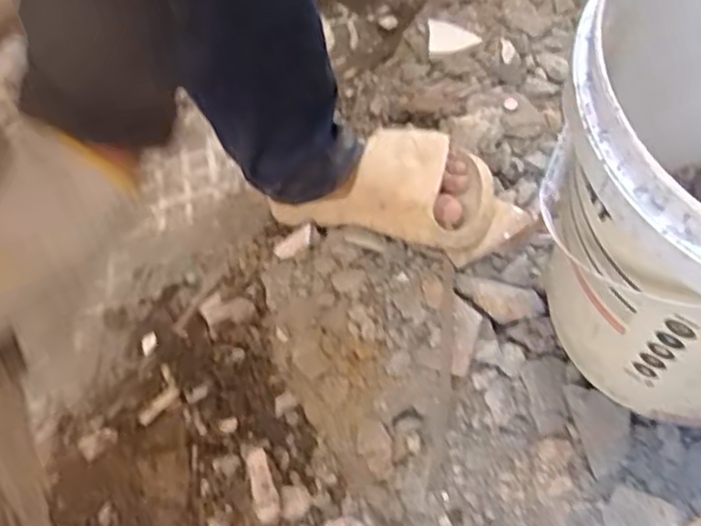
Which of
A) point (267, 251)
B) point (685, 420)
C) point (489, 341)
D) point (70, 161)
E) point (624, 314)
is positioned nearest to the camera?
point (70, 161)

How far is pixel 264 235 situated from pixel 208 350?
0.16 metres

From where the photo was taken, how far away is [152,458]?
75.5 centimetres

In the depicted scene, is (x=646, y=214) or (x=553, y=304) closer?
(x=646, y=214)

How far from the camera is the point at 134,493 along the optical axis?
764mm

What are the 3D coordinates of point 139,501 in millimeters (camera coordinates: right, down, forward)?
(-206, 240, 765)

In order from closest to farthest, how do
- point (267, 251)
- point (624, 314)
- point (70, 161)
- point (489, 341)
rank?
point (70, 161) < point (624, 314) < point (489, 341) < point (267, 251)

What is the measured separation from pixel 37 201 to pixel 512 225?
47.7 centimetres

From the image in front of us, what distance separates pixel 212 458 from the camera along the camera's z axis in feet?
2.44

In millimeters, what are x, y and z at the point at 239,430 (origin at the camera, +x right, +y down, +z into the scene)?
(-106, 166, 738)

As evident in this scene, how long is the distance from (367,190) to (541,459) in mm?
329

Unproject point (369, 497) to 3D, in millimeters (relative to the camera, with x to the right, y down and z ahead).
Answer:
(23, 236, 731)

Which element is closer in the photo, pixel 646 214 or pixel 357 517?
pixel 646 214

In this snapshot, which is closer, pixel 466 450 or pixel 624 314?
pixel 624 314

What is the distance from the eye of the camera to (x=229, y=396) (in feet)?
2.47

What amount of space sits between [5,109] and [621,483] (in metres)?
0.96

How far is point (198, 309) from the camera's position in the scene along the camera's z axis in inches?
32.84

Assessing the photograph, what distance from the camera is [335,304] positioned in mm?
770

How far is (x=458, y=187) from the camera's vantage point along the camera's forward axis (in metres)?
0.74

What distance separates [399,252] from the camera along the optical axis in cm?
77.1

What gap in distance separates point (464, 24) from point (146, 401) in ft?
1.98

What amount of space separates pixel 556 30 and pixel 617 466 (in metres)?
0.56

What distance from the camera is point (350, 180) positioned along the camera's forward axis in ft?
2.45
